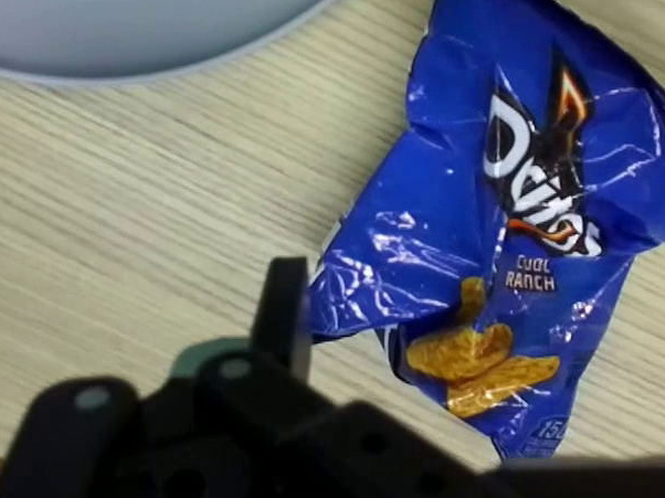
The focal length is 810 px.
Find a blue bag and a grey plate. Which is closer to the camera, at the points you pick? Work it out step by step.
Blue bag: pixel (551, 170), depth ≈ 22.2 cm
Grey plate: pixel (21, 34), depth ≈ 26.4 cm
Depths: 22.2 < 26.4
Closer: blue bag
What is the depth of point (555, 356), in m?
0.251
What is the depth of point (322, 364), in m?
0.308
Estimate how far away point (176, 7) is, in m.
0.261
